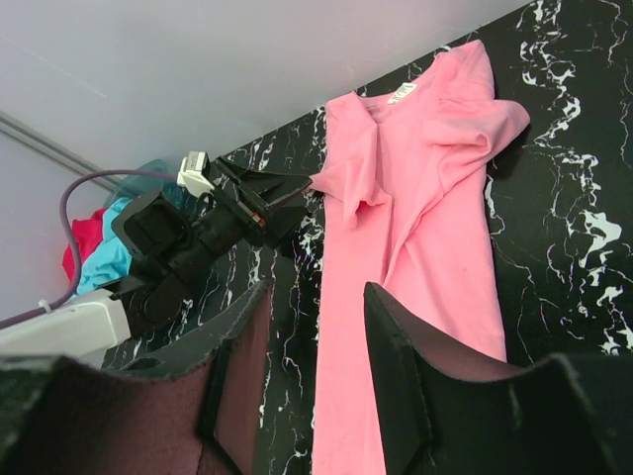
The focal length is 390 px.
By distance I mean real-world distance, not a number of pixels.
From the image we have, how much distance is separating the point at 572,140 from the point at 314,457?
1.428 feet

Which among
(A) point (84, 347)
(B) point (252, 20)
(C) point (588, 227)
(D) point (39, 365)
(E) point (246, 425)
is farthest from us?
(B) point (252, 20)

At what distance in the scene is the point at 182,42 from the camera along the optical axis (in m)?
0.59

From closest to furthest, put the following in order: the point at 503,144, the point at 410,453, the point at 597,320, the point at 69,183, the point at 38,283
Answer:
the point at 410,453 → the point at 597,320 → the point at 503,144 → the point at 38,283 → the point at 69,183

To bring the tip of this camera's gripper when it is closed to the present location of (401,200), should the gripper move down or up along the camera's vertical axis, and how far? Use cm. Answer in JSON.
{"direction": "up", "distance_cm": 7.2}

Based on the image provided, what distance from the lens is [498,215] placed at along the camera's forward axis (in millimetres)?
417

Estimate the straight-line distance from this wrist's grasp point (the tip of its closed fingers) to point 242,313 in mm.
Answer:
44

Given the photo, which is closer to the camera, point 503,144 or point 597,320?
point 597,320

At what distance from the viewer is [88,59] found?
2.058 feet

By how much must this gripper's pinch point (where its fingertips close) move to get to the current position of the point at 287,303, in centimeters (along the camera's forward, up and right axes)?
(39.3, -6.6, -4.5)

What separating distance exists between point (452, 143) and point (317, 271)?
0.24 meters

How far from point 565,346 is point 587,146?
0.21m

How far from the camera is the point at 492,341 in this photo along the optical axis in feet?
1.18

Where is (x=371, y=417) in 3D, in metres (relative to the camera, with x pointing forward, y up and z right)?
(0.390, -0.177, 0.051)

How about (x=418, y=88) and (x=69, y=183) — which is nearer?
(x=418, y=88)

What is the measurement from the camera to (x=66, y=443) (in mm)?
37

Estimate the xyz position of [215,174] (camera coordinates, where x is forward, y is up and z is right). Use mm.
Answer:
(544, 94, -148)

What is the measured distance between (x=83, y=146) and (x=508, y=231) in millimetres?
848

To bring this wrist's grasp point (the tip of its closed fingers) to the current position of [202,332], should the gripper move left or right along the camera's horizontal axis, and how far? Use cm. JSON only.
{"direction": "left", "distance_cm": 2.8}

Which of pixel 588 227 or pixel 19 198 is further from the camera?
pixel 19 198

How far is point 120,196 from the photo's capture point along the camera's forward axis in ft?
2.99

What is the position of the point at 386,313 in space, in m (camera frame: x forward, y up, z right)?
(0.110, -0.020, 0.019)

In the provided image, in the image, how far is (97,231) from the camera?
745mm

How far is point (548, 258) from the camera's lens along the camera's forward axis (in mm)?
368

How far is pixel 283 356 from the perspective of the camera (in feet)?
1.66

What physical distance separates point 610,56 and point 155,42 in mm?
608

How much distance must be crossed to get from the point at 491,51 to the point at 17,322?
646mm
